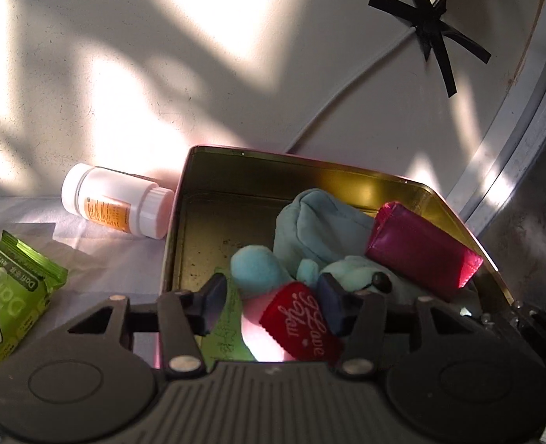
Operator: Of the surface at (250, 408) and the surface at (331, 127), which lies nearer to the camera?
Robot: the surface at (250, 408)
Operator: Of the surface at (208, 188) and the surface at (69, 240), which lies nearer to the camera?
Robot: the surface at (69, 240)
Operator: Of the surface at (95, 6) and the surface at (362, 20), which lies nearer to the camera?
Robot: the surface at (95, 6)
